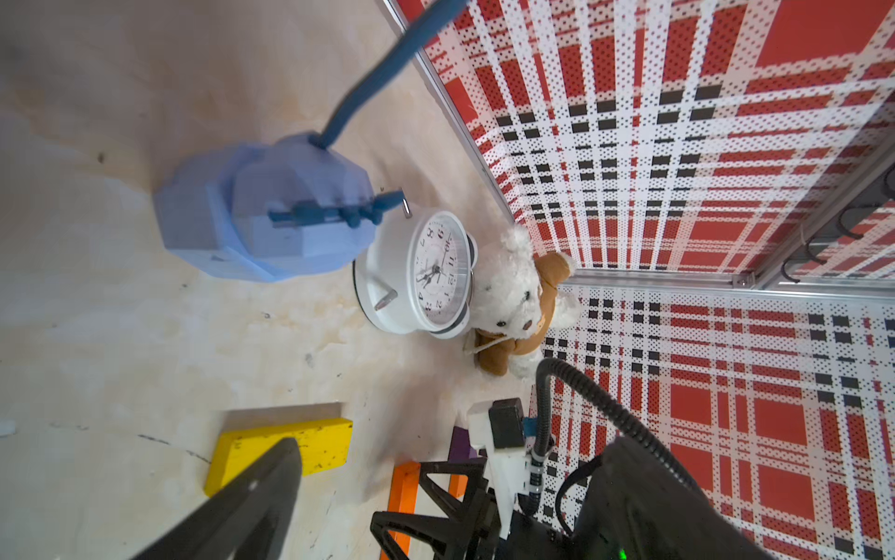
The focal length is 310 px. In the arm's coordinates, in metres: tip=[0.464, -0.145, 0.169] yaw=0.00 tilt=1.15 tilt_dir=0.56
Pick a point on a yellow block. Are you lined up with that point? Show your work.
Yellow block: at (324, 436)
Spot straight below the gripper: (199, 386)
Offset right in the picture ≈ 0.070 m
Offset up in the picture ≈ -0.048 m
Picture right, in the arm's axes = (cos(yaw), sin(yaw)) = (cos(0.00), sin(0.00)) = (1.000, 0.000)
Picture up, in the arm's axes = (-sin(yaw), cos(yaw)) = (0.000, 1.000)
Move = offset right × picture right + offset up × picture up = 0.070 × (1.000, 0.000) + (-0.048) × (0.000, 1.000) = (0.070, -0.048) m
Goal = tip + move = (0.464, -0.145) + (0.070, -0.048) = (0.534, -0.193) m
Length of the move = √(0.070² + (-0.048)²) = 0.085 m
Lined up (within 0.02 m)? 0.085 ≥ 0.02, so no
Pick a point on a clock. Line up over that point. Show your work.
Clock: at (415, 265)
Spot straight below the gripper: (199, 386)
Offset right in the picture ≈ 0.113 m
Offset up in the picture ≈ 0.064 m
Picture right, in the arm's axes = (cos(yaw), sin(yaw)) = (cos(0.00), sin(0.00)) = (1.000, 0.000)
Picture up, in the arm's axes = (-sin(yaw), cos(yaw)) = (0.000, 1.000)
Move = offset right × picture right + offset up × picture up = 0.113 × (1.000, 0.000) + 0.064 × (0.000, 1.000) = (0.113, 0.064) m
Goal = tip + move = (0.464, -0.145) + (0.113, 0.064) = (0.577, -0.081) m
Length of the move = √(0.113² + 0.064²) = 0.130 m
Lined up already (within 0.02 m)? 0.130 ≥ 0.02, so no
